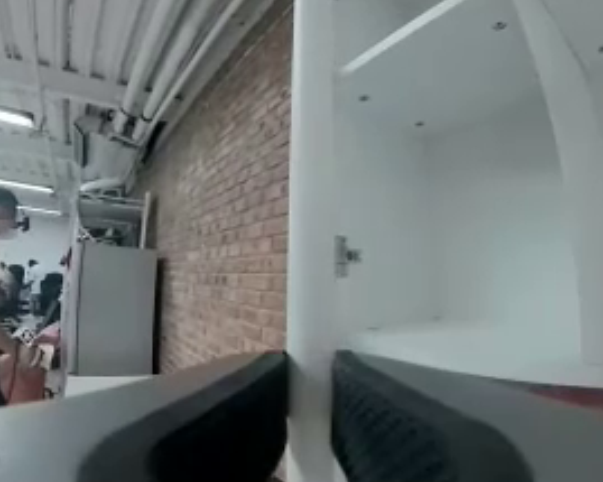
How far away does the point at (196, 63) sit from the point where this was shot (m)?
Its depth is about 1.653 metres.

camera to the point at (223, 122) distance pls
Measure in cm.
Somewhere near 159.4 centimetres.

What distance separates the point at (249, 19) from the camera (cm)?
It's 141.3 centimetres away.

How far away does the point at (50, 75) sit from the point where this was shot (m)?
The depth is 2.189 metres.

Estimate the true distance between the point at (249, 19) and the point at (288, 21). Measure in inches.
About 15.3 inches.

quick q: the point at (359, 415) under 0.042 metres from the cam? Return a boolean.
false

